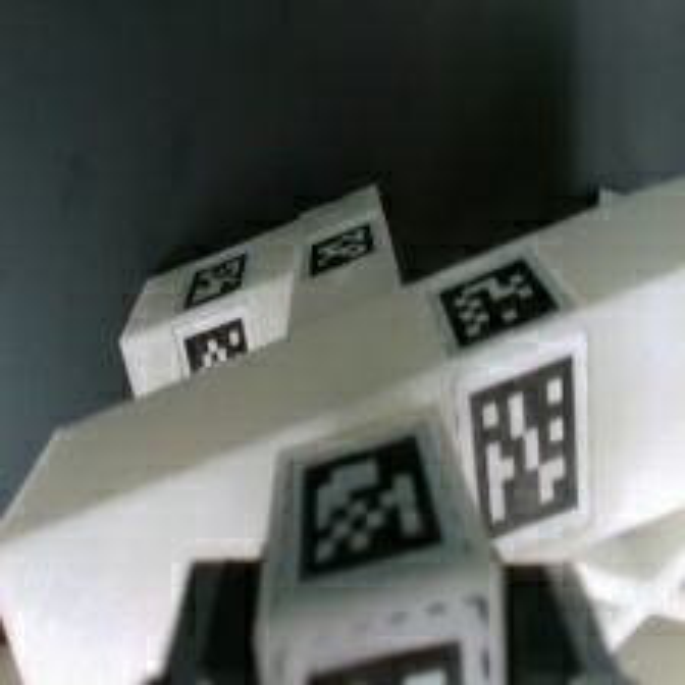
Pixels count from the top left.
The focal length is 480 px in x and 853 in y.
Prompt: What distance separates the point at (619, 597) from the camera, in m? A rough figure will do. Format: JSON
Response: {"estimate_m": 0.11}

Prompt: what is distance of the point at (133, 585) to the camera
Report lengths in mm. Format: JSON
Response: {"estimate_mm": 90}

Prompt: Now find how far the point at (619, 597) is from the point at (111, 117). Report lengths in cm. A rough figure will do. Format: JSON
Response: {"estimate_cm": 18}

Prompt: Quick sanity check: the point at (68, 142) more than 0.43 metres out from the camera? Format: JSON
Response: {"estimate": false}

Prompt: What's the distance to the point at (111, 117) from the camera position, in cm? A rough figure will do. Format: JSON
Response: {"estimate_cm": 17}

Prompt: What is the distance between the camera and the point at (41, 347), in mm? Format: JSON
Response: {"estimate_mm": 191}

